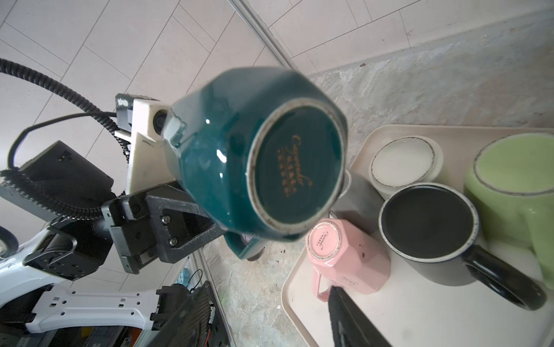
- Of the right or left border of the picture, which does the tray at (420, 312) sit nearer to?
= right
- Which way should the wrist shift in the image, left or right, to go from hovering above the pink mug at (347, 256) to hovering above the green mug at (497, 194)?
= right
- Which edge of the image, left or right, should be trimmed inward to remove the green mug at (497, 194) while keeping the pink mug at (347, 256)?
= right
